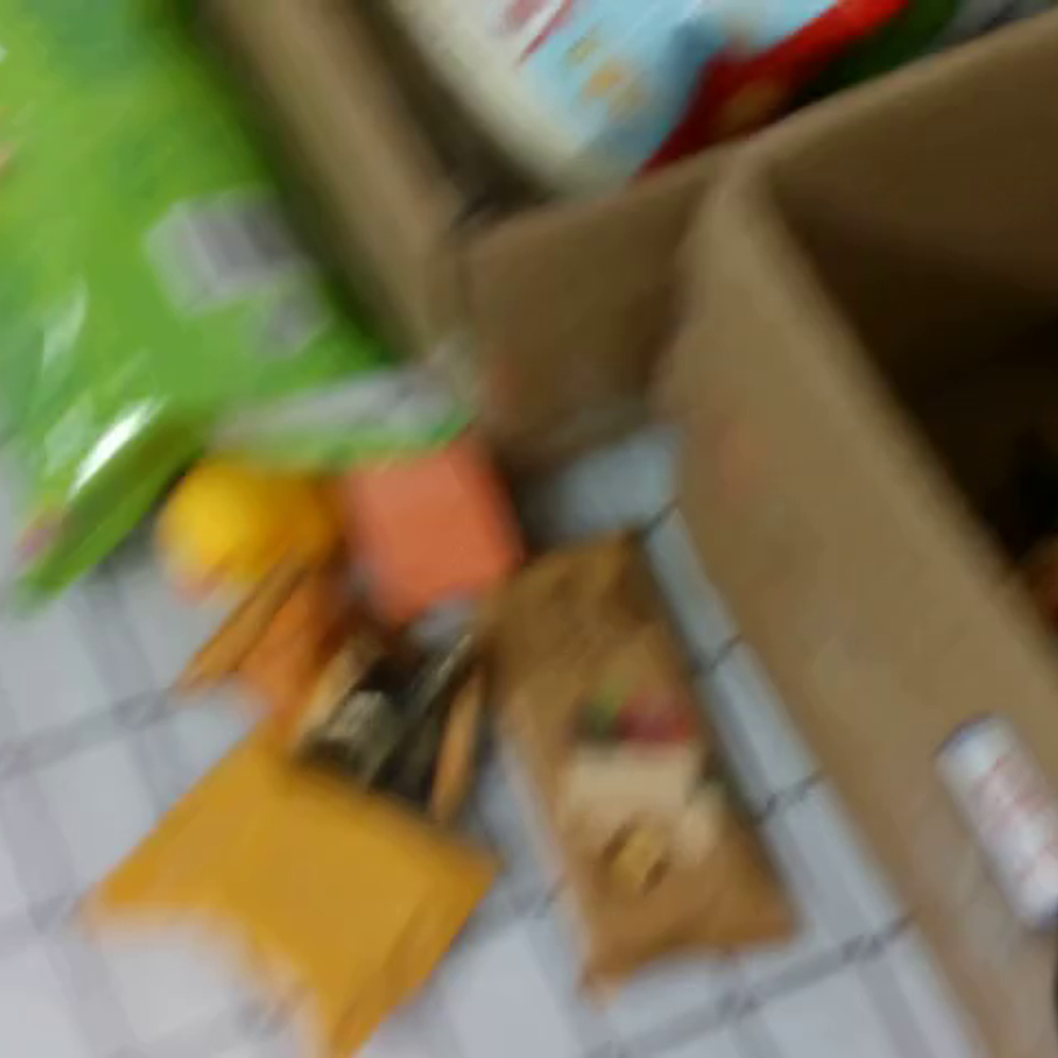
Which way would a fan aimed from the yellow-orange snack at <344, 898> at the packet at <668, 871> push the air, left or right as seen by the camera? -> right
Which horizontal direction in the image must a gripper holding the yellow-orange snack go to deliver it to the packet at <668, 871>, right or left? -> right
